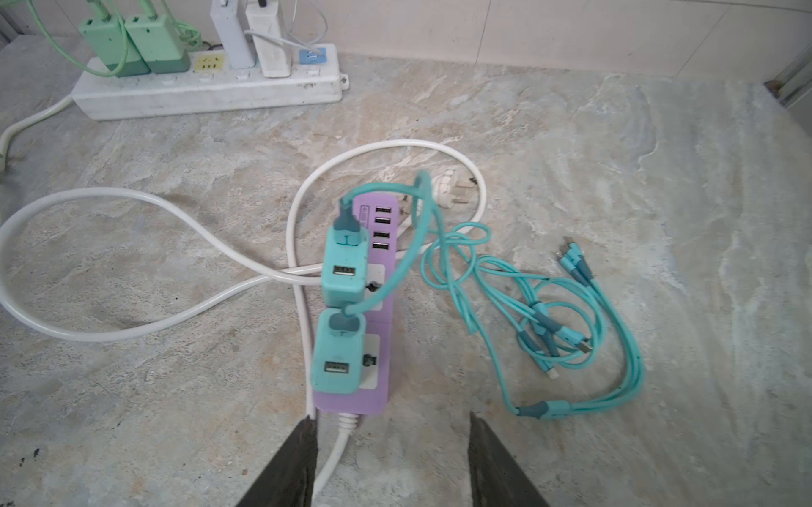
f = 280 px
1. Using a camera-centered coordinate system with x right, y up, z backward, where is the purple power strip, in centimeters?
(-1.5, 5.1, -23.7)
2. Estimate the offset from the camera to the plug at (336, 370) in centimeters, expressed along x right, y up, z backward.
(-2.8, -4.7, -14.8)
